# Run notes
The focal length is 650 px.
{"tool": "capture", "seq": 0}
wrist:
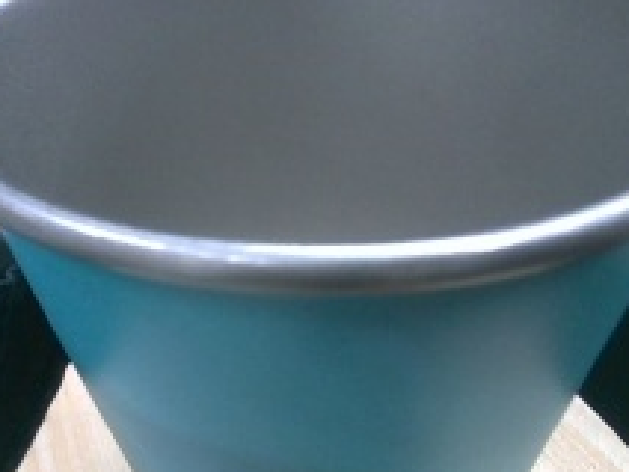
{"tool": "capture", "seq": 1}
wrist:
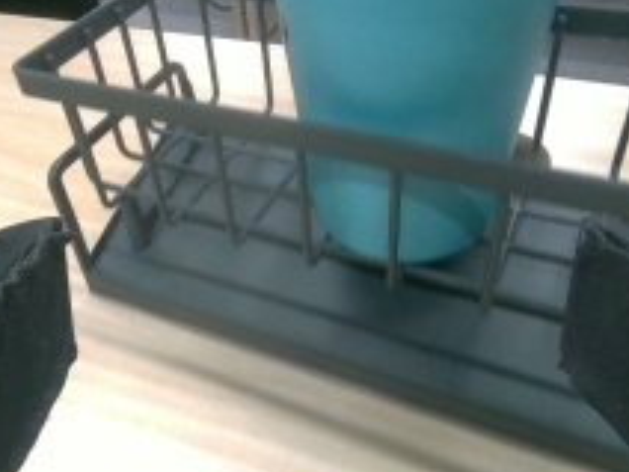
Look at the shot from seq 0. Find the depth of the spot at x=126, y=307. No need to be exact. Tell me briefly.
Roughly 4 centimetres.
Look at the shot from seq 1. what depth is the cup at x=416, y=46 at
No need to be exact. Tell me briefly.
It's about 14 centimetres away.
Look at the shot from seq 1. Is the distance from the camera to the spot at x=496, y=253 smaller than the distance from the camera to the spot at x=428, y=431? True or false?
True.
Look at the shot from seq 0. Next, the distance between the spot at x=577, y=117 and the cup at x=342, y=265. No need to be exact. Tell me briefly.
I'd say 5 centimetres.
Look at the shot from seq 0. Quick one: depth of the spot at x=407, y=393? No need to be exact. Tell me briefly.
That's 5 centimetres.
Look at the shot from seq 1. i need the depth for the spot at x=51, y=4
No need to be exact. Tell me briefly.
That's 132 centimetres.
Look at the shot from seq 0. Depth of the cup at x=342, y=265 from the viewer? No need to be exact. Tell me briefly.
Depth: 4 centimetres.
